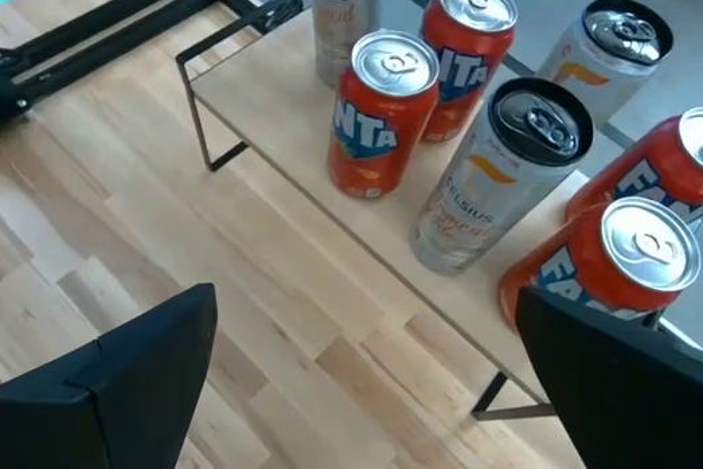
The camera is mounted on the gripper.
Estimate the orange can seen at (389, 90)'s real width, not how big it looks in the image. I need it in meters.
approx. 0.060 m
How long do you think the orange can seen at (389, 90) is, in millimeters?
approx. 125 mm
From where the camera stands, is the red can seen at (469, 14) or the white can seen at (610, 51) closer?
the white can
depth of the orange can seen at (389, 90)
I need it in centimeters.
approx. 25.8 cm
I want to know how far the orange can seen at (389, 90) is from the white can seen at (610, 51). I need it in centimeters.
approx. 12.6 cm
